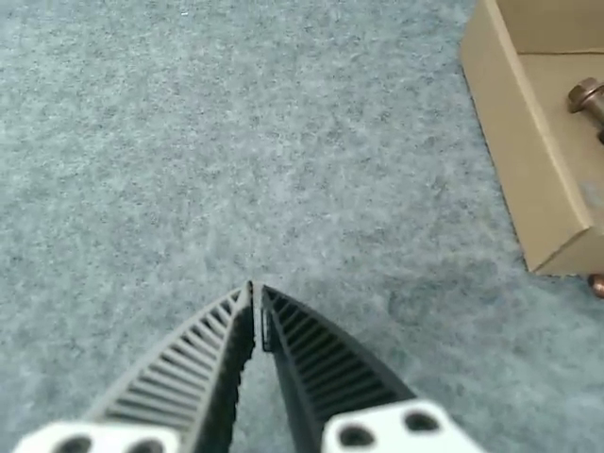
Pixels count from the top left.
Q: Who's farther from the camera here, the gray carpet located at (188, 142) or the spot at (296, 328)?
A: The gray carpet located at (188, 142) is farther.
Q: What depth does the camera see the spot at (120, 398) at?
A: It's about 3.3 inches away.
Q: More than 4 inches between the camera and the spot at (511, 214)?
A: Yep
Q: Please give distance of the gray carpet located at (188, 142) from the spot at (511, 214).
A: The distance is about 6.7 inches.
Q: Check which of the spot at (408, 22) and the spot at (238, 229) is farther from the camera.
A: The spot at (408, 22) is more distant.
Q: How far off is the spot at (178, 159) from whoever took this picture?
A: Looks like 9.0 inches.
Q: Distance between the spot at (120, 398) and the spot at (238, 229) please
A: Estimated: 5.1 inches.
